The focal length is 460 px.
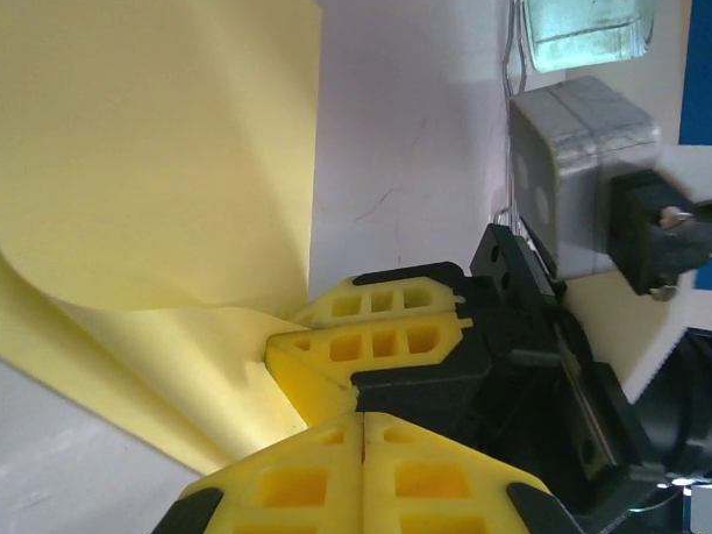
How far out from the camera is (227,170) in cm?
13.7

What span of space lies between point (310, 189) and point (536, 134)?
0.283ft

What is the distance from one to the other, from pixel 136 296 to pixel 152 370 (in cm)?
2.0

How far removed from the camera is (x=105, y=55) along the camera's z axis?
105 millimetres

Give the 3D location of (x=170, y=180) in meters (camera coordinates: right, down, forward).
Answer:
(-0.049, -0.023, 0.122)

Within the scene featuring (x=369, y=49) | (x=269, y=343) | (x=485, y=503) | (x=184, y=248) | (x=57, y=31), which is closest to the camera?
(x=485, y=503)

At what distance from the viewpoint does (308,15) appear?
163 millimetres

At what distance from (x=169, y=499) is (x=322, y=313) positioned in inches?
2.78

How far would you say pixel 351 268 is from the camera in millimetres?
198

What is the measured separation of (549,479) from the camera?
12.4 cm

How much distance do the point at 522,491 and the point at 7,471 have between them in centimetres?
10.2

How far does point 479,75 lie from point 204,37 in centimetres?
23.7

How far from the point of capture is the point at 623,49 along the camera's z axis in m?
0.383

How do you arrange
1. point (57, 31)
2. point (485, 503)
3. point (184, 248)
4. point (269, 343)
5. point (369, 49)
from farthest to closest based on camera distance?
point (369, 49) → point (269, 343) → point (184, 248) → point (57, 31) → point (485, 503)

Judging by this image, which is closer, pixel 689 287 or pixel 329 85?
pixel 689 287

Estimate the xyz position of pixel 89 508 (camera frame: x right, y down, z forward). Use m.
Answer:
(-0.065, 0.059, 0.110)

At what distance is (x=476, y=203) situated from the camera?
32.7 centimetres

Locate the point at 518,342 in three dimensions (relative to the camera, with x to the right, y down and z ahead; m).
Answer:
(0.047, 0.022, 0.132)

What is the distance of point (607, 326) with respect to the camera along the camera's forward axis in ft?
0.423

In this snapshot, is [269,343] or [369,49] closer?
[269,343]

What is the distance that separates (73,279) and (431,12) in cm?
22.4

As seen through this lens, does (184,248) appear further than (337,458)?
Yes

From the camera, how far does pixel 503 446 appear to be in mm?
144
